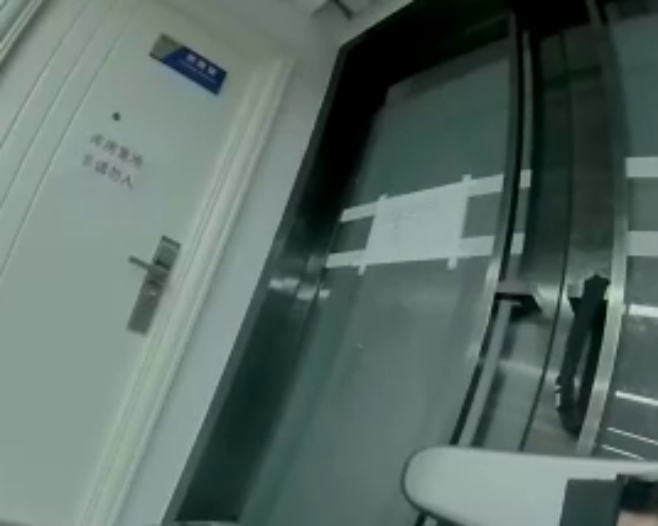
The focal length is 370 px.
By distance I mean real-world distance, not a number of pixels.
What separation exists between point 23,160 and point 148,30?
0.688m

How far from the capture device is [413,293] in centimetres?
108.3

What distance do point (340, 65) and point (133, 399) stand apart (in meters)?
1.670

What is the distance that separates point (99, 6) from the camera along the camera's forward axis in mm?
1092

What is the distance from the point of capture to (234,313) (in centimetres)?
132.1

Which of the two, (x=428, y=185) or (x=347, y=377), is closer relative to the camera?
(x=347, y=377)

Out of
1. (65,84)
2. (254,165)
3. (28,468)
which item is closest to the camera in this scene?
(28,468)

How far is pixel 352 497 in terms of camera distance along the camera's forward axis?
88.5 centimetres

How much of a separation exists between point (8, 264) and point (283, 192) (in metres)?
1.037

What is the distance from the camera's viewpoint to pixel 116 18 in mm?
1132

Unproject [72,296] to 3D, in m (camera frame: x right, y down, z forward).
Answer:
(-0.785, 0.077, 0.967)

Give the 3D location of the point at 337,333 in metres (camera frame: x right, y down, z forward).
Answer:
(0.032, 0.221, 1.215)

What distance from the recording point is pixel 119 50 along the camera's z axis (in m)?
1.131

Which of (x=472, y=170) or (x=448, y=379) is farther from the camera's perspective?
(x=472, y=170)

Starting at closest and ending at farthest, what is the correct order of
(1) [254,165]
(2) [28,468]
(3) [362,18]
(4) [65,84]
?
(2) [28,468] → (4) [65,84] → (1) [254,165] → (3) [362,18]

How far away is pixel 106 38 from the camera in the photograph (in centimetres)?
110.4

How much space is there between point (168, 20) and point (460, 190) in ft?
3.886

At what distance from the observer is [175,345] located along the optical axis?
3.761ft

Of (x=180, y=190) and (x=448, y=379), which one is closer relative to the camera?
(x=448, y=379)

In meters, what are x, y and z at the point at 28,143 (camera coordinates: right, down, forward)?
(-0.886, -0.432, 0.909)

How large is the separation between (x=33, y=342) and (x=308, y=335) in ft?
3.045

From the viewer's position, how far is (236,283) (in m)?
1.335

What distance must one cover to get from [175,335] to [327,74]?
1.351 meters
